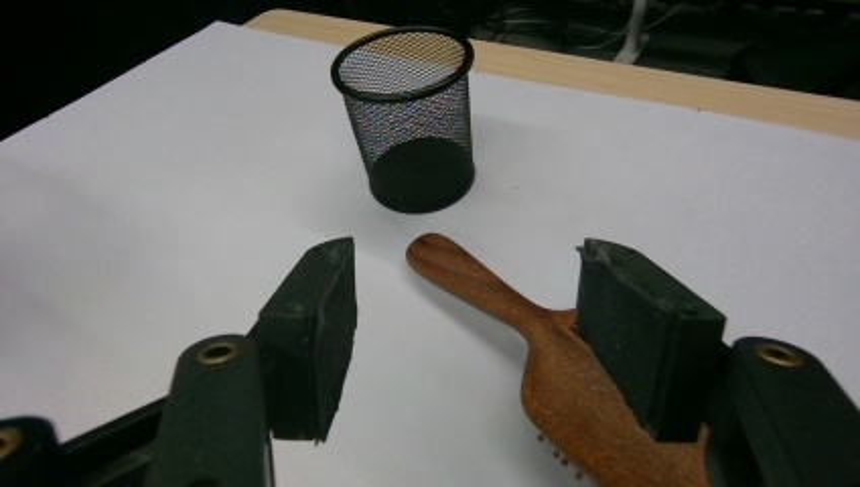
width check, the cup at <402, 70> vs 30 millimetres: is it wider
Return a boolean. true
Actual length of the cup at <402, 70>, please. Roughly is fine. roughly 126 millimetres
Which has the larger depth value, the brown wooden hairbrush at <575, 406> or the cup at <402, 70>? the cup
